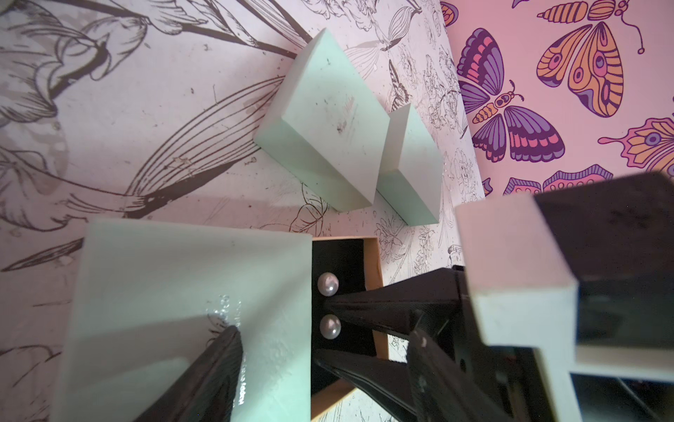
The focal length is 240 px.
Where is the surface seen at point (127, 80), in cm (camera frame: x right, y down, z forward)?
(-9.5, -5.8, 11.4)

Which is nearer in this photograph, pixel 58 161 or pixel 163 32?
pixel 58 161

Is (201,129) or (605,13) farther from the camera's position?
(605,13)

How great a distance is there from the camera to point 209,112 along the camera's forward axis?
5.46 inches

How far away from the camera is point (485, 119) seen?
0.562m

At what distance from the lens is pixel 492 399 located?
101mm

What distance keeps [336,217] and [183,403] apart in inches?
5.99

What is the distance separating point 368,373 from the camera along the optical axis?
122 mm

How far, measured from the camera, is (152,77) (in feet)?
0.397

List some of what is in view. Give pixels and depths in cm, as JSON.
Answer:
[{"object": "smaller mint-green block", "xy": [411, 164], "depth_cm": 23.5}, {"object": "larger mint-green block", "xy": [325, 120], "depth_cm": 15.5}]

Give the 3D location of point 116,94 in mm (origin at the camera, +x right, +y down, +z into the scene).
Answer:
(-97, -49, 110)

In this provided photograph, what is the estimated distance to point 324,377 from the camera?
0.146 m

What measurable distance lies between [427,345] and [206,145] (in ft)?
0.458

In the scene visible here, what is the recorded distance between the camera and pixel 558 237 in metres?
0.062

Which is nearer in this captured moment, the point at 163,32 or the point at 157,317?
the point at 157,317

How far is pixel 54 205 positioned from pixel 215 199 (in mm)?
61

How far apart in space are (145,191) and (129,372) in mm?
71

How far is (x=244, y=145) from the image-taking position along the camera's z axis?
0.151 m
